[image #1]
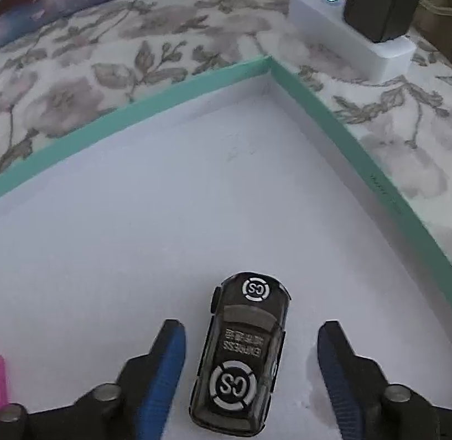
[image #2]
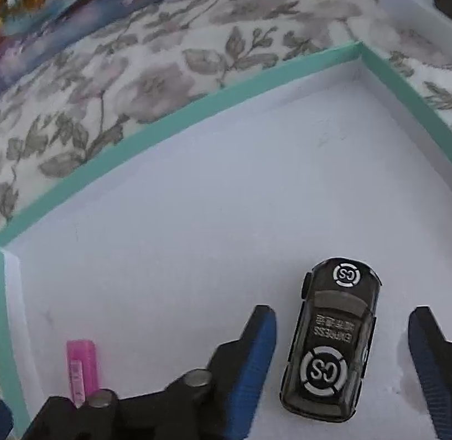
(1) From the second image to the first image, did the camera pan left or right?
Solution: right
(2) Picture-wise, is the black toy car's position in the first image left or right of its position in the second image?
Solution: left
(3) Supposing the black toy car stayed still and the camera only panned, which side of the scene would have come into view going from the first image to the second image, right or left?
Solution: left
